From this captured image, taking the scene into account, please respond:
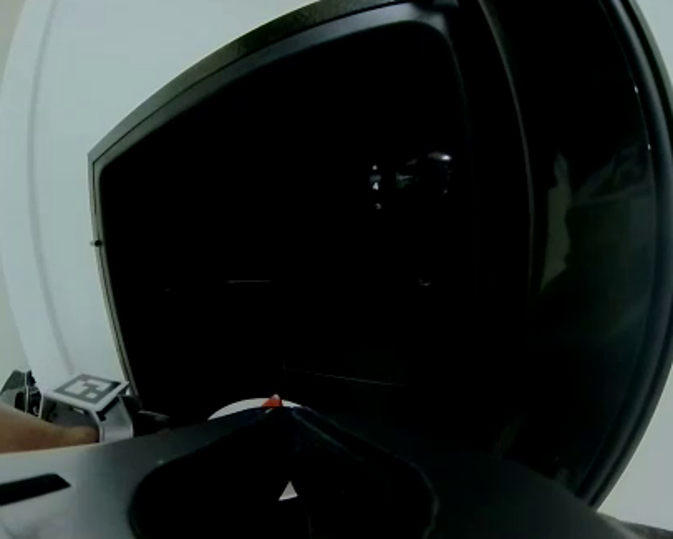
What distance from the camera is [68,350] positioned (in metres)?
0.38

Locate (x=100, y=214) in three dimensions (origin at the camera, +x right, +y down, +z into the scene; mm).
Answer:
(-245, -64, 193)

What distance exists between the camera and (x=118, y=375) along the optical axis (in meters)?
0.47

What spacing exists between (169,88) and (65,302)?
0.61 meters

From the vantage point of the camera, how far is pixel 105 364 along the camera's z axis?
0.45 metres

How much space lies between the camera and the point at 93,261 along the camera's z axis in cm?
43.3

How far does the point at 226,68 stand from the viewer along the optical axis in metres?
0.13

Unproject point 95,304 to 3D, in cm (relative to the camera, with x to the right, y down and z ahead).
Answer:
(-58.1, 7.7, 43.7)

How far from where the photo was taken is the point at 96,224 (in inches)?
7.75

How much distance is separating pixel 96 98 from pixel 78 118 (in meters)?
0.07

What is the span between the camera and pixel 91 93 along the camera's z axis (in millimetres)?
385

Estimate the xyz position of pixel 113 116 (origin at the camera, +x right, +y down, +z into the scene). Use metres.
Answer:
(-0.544, -0.412, 0.436)

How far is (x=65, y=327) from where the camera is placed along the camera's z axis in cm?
38.1

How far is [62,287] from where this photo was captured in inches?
14.89
